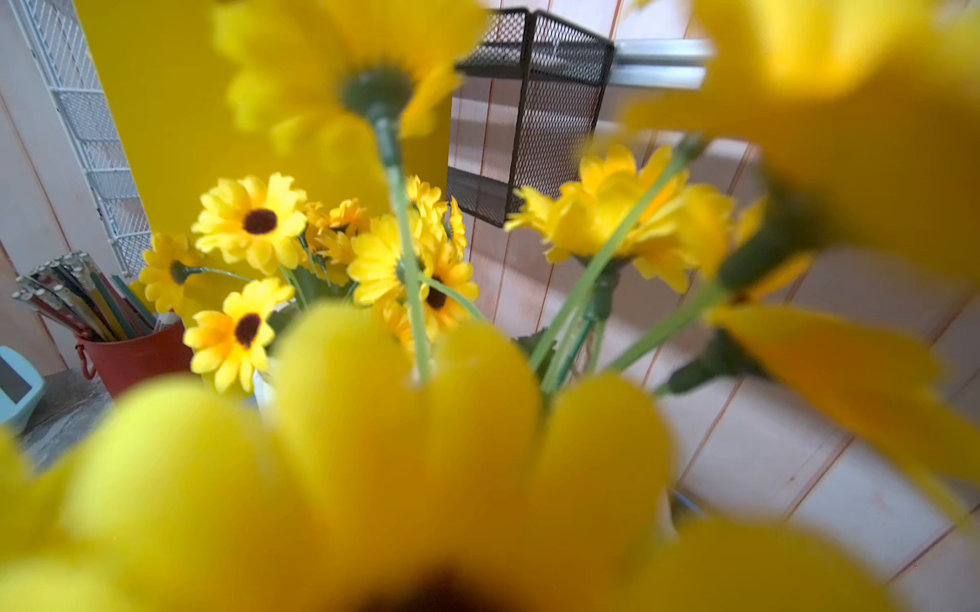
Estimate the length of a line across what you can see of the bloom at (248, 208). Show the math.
True span ≈ 3.5 cm
Edge pixels: (248, 176), (249, 264)
Span in pixels = sqrt((249 - 248)^2 + (264 - 176)^2) = 88 px
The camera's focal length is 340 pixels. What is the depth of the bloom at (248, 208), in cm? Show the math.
Depth = focal length * true span / span in pixels = 340 * 3.5 / 88 = 13.5 cm
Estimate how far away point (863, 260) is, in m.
0.251
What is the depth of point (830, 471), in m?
0.286
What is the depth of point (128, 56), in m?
0.143
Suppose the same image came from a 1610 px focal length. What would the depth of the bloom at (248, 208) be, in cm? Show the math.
Depth = focal length * true span / span in pixels = 1610 * 3.5 / 88 = 64.0 cm
